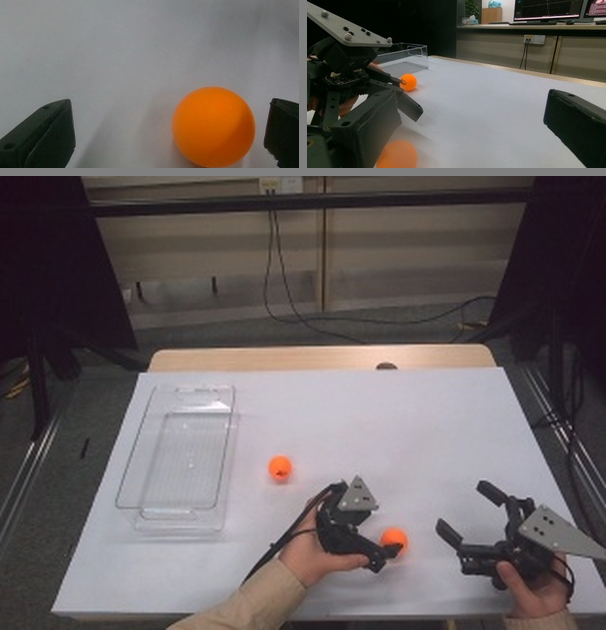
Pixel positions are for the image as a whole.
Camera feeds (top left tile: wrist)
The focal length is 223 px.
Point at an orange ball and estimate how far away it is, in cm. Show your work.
Position in the image: (213, 126)
Endpoints: (172, 128), (255, 128)
Apparent size = 255 − 172 = 83 px
Physical size ≈ 3.8 cm
Distance from the camera = focal length × physical size ÷ apparent size = 223 × 3.8 ÷ 83 = 10.2 cm
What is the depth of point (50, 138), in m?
0.072
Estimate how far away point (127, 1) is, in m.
0.201
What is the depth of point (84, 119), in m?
0.130
